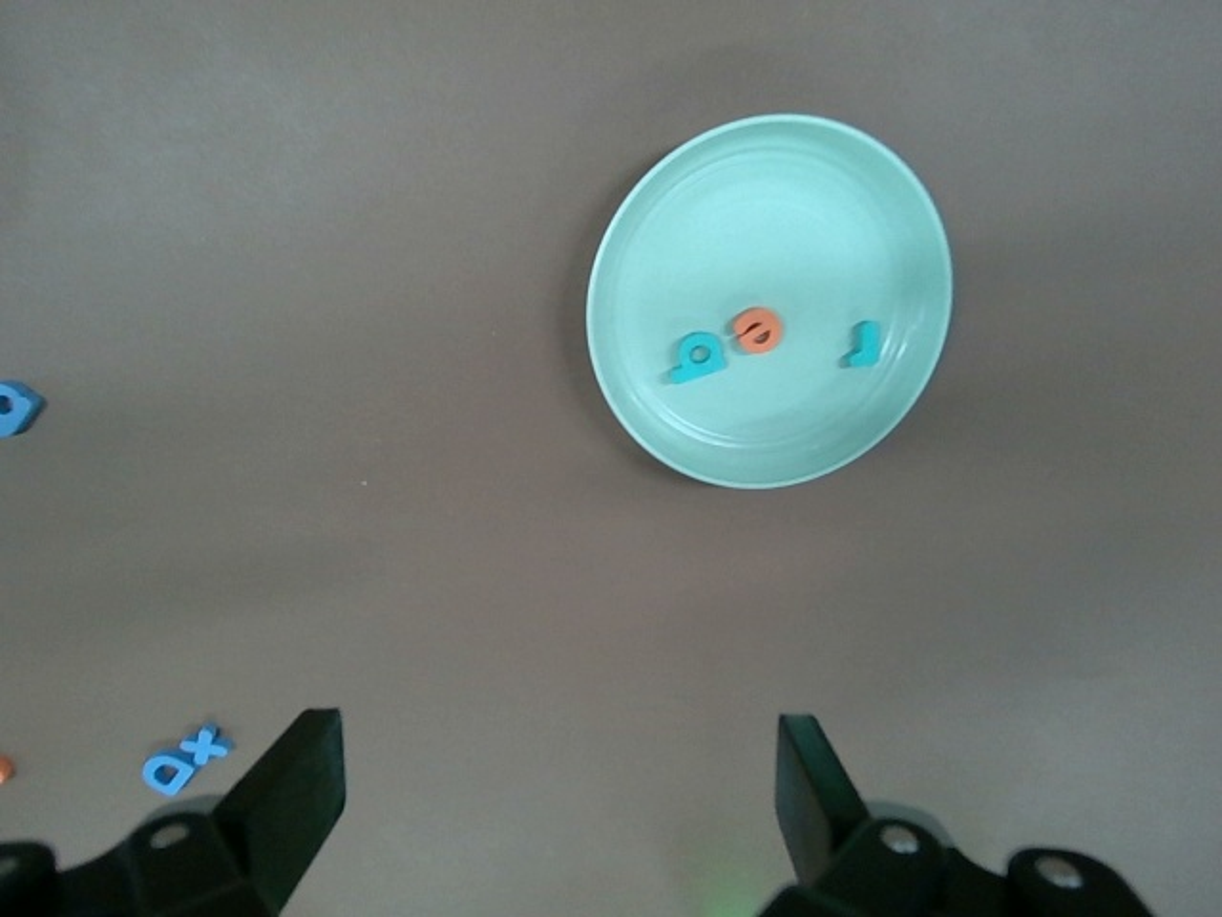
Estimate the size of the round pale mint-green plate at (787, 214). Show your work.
Real size ≈ 19.7 cm
Edge pixels: (769, 117), (769, 486)
Size in the image = 486 − 117 = 369 px
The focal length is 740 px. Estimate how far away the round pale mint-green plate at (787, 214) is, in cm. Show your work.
Distance = focal length × real size ÷ size in the image = 740 × 19.7 ÷ 369 = 39.5 cm
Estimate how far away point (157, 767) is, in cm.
49.0
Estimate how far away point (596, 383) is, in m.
0.426
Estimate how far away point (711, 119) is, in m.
0.381
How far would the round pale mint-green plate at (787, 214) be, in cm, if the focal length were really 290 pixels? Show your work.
Distance = focal length × real size ÷ size in the image = 290 × 19.7 ÷ 369 = 15.5 cm
